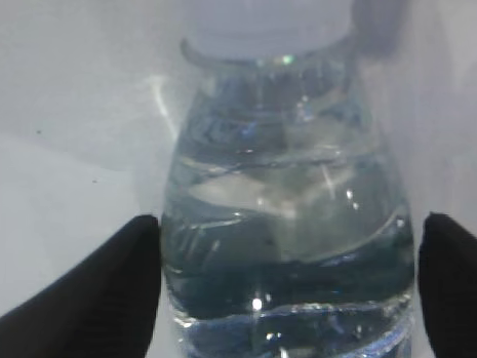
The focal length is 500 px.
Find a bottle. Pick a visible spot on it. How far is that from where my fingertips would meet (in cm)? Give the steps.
Where the fingertips would meet: pixel (291, 252), depth ≈ 12.0 cm
Bottle: pixel (288, 235), depth ≈ 11.1 cm
Ahead = object depth − fingertip depth = 11.1 − 12.0 = -0.9 cm
Right of the fingertips ≈ -0.1 cm
Down from the fingertips ≈ -0.6 cm
Total distance = √(ahead² + right² + down²) = √((-0.9)² + (-0.1)² + (-0.6)²) = 1.1 cm
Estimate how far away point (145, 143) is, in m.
0.142
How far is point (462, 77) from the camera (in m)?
0.128
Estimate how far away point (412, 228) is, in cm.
15.0
